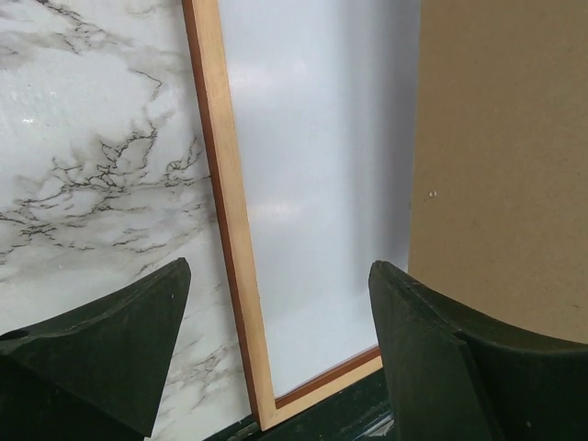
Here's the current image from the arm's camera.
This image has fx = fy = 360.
Query: Less than 6 inches between the lens and the spot at x=442, y=120? (Y/N)
Result: N
Query: Need depth of the spot at x=492, y=19 from the camera. Answer in inches. Leave out the unit.
Result: 7.5
Query: How far do you reckon the spot at x=109, y=288 is from the spot at x=46, y=284? Answer in inches. Leave out the unit.
Result: 1.3
Query: depth of the spot at x=53, y=263
Answer in inches. Leave out the unit.
Result: 7.7
